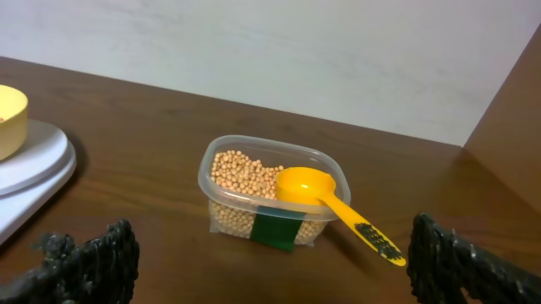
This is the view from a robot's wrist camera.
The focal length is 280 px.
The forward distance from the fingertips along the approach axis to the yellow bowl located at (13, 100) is 8.3 inches.
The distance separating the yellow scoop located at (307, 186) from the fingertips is 7.8 inches.
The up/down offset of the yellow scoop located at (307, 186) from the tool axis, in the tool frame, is 3.3 inches down.
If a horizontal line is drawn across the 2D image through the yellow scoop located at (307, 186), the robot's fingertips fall below it.
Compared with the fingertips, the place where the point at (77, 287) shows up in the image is lower.
